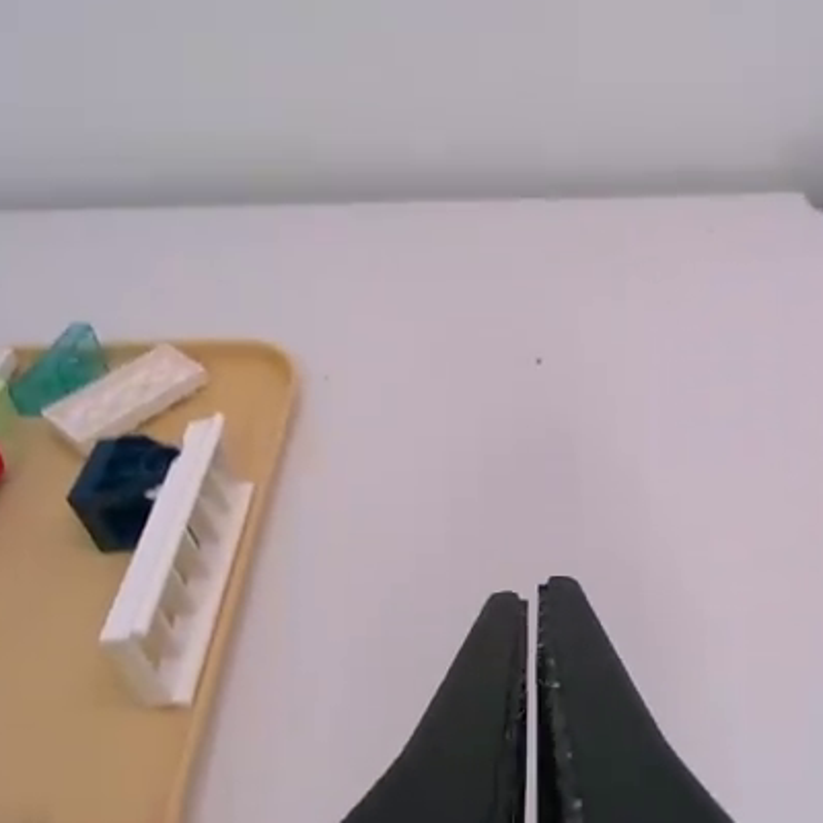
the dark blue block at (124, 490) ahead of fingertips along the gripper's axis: 17 cm
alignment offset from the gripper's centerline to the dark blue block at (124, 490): left 15 cm and down 11 cm
